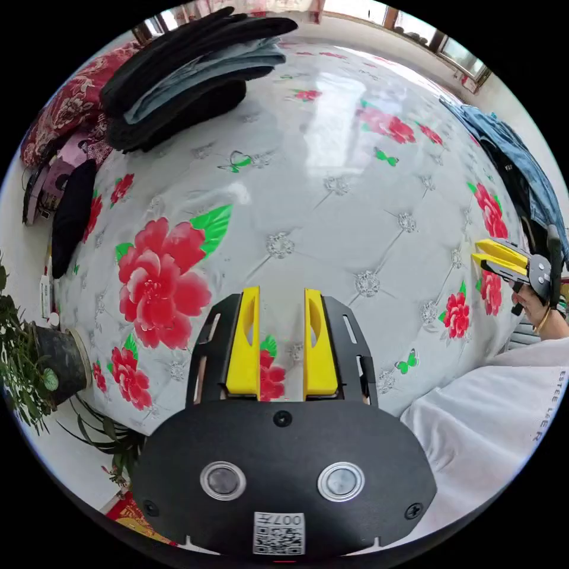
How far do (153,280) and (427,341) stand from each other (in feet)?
1.341

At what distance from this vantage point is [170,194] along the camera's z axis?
0.207 metres

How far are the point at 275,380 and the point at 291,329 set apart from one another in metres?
0.068

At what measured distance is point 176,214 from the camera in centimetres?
20.4

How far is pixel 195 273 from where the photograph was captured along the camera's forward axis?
19.8cm

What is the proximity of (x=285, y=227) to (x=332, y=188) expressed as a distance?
9.0 cm

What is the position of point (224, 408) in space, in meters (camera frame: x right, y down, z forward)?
(-0.022, 0.042, 0.048)

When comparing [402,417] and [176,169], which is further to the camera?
[176,169]

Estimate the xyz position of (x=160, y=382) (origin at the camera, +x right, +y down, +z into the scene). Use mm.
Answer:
(-198, 146, 193)

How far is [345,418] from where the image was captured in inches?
1.78

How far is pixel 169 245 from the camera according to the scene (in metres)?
0.201

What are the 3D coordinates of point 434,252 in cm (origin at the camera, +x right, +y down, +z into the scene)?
(22.7, -5.6, 19.0)

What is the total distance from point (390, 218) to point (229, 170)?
0.810 ft

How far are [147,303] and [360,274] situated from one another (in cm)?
30.3

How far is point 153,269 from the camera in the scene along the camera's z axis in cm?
20.1

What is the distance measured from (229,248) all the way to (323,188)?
5.85 inches

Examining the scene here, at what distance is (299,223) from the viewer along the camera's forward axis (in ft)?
0.649

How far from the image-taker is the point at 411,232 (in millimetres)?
193

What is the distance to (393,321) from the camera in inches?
7.30
